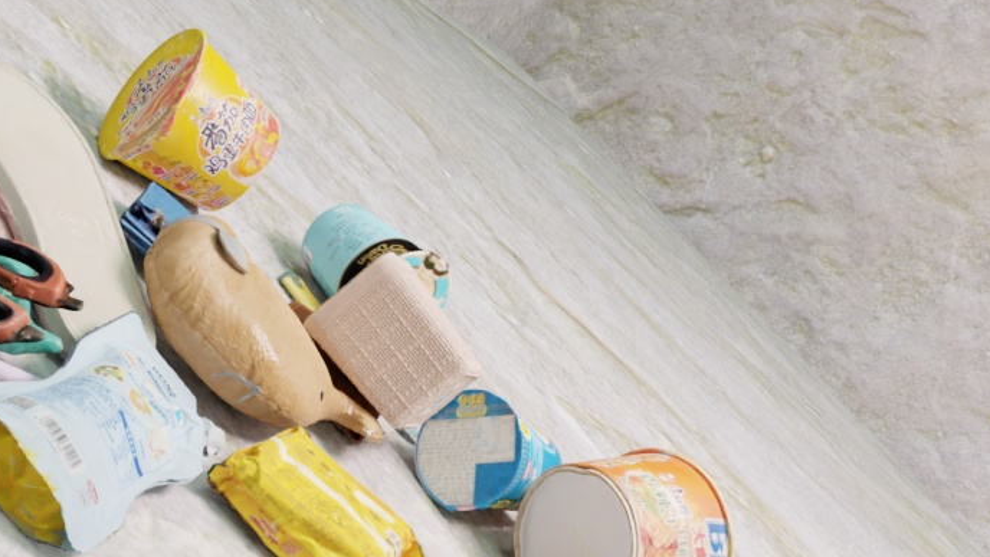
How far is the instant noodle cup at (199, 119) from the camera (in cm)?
116.9
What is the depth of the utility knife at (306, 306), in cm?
115.6
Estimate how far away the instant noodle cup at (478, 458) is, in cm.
108.6
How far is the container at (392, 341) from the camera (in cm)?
103.0
